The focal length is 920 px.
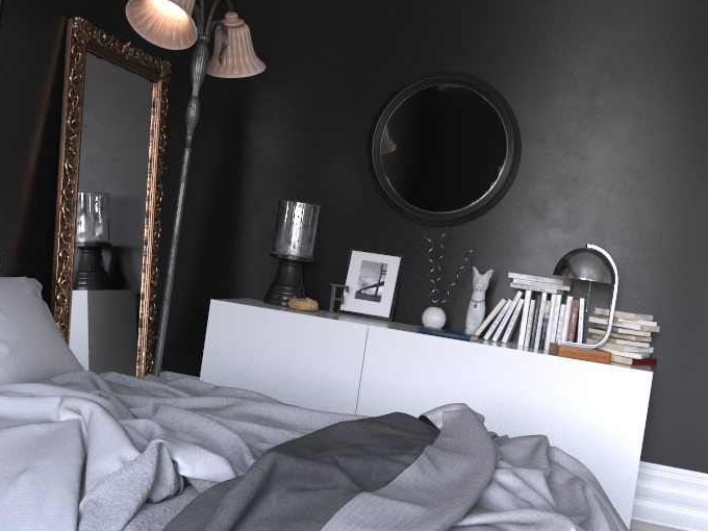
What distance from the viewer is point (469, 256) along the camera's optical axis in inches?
215

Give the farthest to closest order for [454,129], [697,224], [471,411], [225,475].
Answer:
1. [454,129]
2. [697,224]
3. [471,411]
4. [225,475]

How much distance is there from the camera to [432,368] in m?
4.84

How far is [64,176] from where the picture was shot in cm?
443

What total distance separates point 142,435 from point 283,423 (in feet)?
2.02

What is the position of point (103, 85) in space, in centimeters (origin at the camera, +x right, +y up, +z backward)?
(-128, 92, -473)

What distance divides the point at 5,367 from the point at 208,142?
10.2 feet

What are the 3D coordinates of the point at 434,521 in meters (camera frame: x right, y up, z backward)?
(0.17, -0.55, -1.97)

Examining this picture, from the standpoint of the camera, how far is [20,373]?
3.09 m

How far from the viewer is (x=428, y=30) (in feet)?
18.2

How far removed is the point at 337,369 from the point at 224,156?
172 centimetres

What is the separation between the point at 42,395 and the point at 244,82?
3.64 meters

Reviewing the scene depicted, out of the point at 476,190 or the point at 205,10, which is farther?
the point at 205,10

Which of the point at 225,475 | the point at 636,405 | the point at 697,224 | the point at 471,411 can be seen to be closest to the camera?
the point at 225,475

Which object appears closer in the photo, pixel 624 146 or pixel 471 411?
pixel 471 411

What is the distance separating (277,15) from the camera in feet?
19.1

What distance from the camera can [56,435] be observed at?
2165mm

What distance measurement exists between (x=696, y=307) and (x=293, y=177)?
2501 mm

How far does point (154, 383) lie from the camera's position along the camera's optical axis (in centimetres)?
321

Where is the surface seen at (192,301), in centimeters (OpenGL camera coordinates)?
(-104, -23, -594)

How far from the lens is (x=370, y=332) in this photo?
4.94 metres

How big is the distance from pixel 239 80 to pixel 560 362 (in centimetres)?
272
